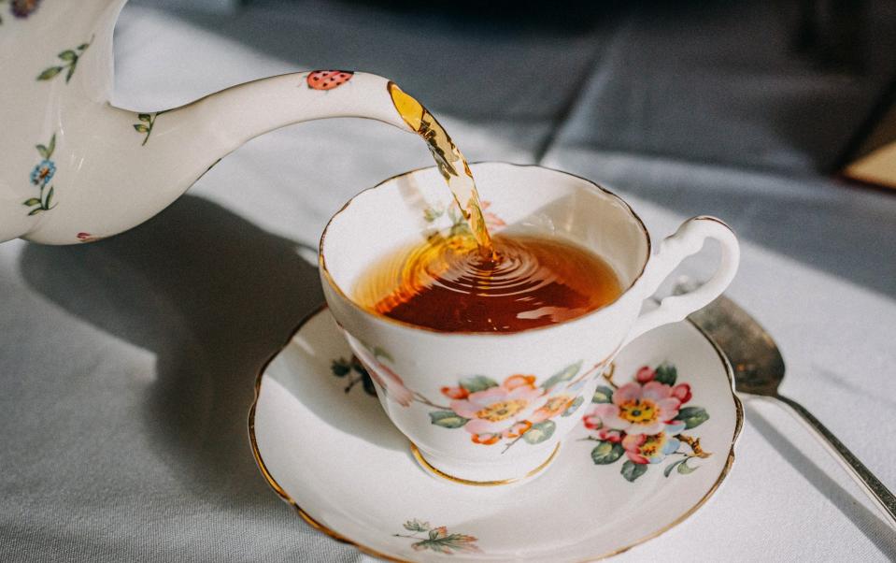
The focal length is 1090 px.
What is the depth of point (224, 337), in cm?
36.1
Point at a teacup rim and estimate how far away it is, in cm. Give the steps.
Position in the image: (480, 334)
Edge pixels: (318, 264), (651, 250)
Size in pixels = √((651 - 318)² + (264 - 250)²) = 333 px
Actual size ≈ 8.6 cm
Distance = focal length · actual size / size in pixels = 1090 · 8.6 / 333 = 28.2 cm
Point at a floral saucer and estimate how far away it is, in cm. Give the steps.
Position in the image: (499, 522)
Edge pixels: (256, 458), (731, 454)
Size in pixels = √((731 - 256)² + (458 - 454)²) = 475 px
Actual size ≈ 13.1 cm
Distance = focal length · actual size / size in pixels = 1090 · 13.1 / 475 = 30.1 cm
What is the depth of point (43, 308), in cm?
37.3
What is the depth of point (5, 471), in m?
0.308
